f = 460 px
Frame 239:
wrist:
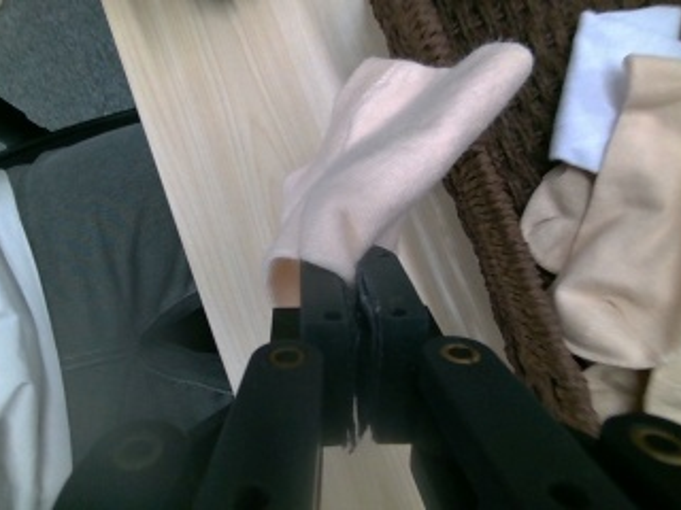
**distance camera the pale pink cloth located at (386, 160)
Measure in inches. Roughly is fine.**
around 4 inches

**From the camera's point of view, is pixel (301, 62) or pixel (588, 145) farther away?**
pixel (301, 62)

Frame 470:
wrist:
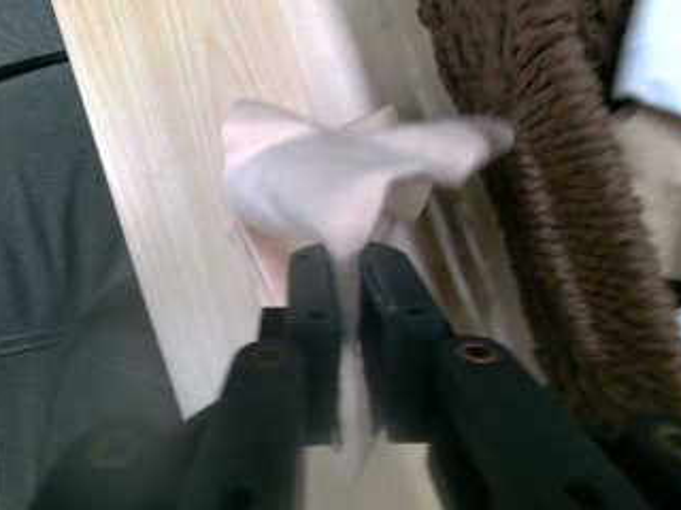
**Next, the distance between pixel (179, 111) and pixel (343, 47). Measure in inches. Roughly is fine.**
around 3 inches

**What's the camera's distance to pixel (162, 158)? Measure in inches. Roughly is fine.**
around 9 inches

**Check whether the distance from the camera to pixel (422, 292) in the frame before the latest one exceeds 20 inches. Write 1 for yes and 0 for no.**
0

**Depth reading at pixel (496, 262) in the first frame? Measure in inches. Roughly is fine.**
around 8 inches

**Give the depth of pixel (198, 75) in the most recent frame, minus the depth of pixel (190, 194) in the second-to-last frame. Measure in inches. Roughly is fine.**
-3 inches

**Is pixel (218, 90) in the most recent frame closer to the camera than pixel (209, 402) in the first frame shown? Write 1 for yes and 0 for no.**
1

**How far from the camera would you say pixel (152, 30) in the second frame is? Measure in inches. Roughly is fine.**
around 8 inches

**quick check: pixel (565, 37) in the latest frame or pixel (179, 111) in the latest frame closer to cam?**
pixel (565, 37) in the latest frame

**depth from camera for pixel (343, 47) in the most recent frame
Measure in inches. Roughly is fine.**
around 8 inches

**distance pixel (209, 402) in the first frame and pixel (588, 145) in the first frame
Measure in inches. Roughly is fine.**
around 14 inches

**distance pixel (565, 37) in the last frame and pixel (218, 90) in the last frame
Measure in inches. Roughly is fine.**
around 6 inches

